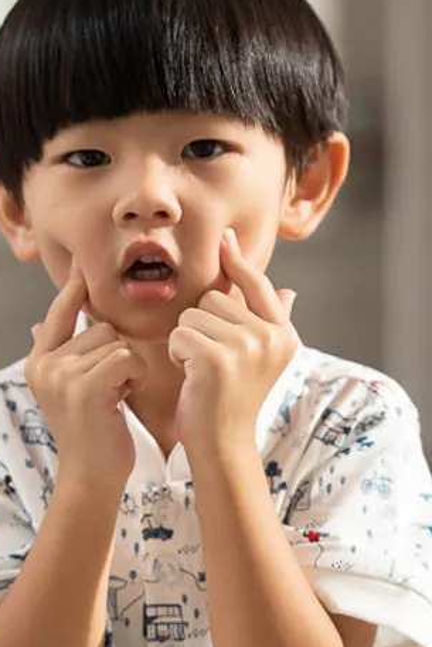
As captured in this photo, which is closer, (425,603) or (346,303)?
(425,603)

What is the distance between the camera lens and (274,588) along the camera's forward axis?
937 millimetres

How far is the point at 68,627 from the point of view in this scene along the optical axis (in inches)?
38.2

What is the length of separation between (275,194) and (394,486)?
19cm

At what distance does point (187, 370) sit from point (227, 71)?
177 mm

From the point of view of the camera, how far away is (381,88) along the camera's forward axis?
10.9m

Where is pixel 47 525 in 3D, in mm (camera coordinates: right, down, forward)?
(-95, 114, 965)

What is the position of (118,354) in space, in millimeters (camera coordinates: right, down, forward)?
(-54, 17, 952)

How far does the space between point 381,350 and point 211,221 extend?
236 inches

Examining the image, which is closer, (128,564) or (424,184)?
(128,564)

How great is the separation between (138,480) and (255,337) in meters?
0.17

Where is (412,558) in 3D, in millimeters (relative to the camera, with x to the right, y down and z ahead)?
(119, 142, 1044)

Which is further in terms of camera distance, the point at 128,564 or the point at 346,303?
the point at 346,303

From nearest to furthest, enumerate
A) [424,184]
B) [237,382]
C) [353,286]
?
1. [237,382]
2. [424,184]
3. [353,286]

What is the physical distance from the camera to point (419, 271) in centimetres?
528

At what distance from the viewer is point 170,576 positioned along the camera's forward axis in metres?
1.08

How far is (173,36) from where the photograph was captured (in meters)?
0.98

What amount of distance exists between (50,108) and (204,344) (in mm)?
175

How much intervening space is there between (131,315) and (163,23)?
17 cm

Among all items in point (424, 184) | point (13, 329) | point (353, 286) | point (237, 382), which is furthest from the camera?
point (353, 286)

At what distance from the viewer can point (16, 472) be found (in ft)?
3.57

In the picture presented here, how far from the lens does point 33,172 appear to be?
1.03 metres

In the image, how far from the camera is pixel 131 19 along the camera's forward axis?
3.22 feet
